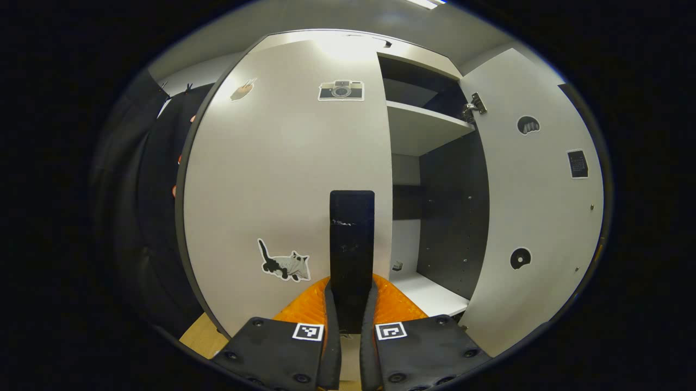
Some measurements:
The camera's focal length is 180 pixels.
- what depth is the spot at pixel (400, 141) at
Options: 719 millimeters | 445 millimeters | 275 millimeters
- 445 millimeters
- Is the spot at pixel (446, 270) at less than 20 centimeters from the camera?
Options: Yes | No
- No
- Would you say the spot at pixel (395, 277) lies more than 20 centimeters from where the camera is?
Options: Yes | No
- Yes
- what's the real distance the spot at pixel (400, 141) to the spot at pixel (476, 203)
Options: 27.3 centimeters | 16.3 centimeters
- 27.3 centimeters
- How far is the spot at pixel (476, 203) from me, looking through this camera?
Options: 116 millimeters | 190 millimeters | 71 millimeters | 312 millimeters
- 312 millimeters
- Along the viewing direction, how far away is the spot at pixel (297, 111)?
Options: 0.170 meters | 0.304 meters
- 0.170 meters
